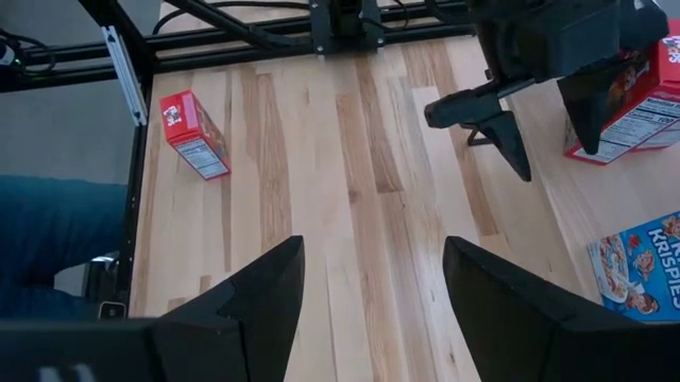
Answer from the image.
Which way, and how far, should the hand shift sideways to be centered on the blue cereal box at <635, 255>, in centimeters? right by 22.5
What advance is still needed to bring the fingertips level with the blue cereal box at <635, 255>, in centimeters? 14.3
